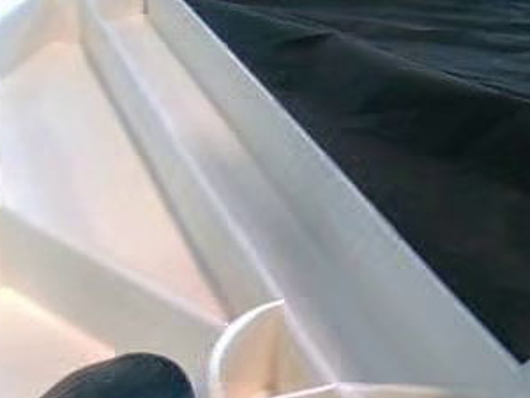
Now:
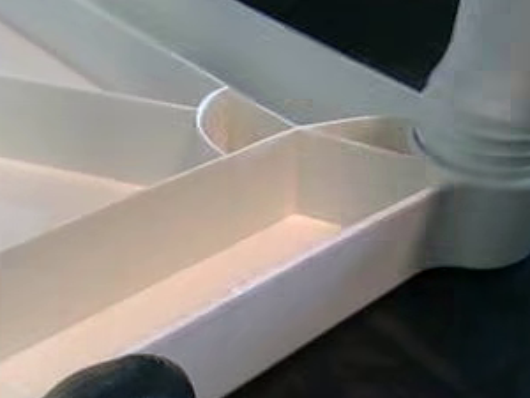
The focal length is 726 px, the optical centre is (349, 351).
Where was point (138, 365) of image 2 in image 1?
on the gripper
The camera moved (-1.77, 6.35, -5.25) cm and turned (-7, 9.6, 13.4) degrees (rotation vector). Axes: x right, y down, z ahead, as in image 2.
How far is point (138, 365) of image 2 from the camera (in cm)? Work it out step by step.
Match in image 1: it moves with the camera, so can't triangulate
Estimated depth ≈ 9.1 cm
